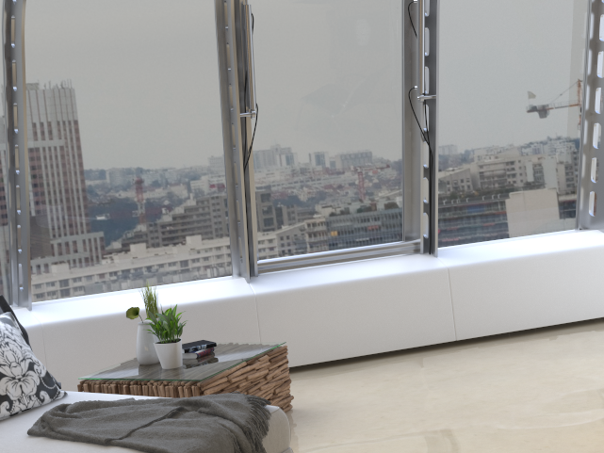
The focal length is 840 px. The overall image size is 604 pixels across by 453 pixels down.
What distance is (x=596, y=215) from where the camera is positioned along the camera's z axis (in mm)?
7229

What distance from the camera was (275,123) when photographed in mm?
6405

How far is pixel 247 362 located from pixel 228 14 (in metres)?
2.49

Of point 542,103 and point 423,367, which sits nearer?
point 423,367

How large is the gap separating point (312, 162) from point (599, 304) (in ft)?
8.55

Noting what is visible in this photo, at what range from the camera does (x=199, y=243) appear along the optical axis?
6.52 meters

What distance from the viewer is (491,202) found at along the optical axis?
7131 millimetres

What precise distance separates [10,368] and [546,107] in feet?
16.0

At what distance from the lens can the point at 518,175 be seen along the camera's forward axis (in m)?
7.13

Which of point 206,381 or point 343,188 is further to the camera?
point 343,188

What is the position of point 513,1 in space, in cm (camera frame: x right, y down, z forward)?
(167, -178, 665)

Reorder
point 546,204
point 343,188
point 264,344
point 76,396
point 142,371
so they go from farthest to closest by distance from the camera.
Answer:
point 546,204 → point 343,188 → point 264,344 → point 142,371 → point 76,396

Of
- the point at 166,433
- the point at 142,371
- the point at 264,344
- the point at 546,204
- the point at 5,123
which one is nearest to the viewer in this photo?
the point at 166,433

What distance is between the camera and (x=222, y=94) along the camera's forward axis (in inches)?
243

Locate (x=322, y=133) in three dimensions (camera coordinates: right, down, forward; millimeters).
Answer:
(161, -731, 6535)

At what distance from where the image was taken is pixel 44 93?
231 inches

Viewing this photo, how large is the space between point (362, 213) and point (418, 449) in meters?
2.85

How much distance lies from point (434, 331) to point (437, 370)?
2.23 feet

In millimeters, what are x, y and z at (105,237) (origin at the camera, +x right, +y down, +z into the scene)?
(-1500, 86, 6300)

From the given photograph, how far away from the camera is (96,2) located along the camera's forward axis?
18.9 feet

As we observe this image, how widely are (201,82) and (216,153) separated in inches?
21.8

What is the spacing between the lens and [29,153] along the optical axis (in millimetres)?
5960

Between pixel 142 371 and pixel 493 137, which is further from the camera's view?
pixel 493 137
